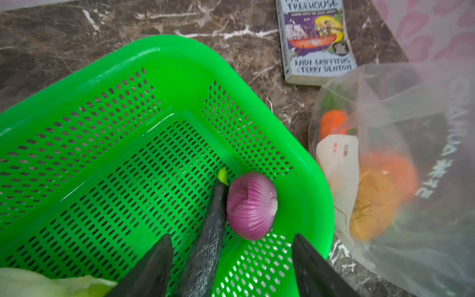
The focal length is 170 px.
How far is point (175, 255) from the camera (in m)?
0.214
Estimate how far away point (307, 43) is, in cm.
31.2
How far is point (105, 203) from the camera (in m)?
0.205
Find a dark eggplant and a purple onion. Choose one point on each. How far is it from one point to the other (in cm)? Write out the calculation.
Dark eggplant: at (210, 231), depth ≈ 19.3 cm
Purple onion: at (251, 205), depth ≈ 18.0 cm
Offset across the image ≈ 5.6 cm
Depth offset = 19.3 - 18.0 = 1.3 cm
Total distance = sqrt(offset across the image^2 + depth offset^2) = sqrt(5.6^2 + 1.3^2) = 5.7 cm
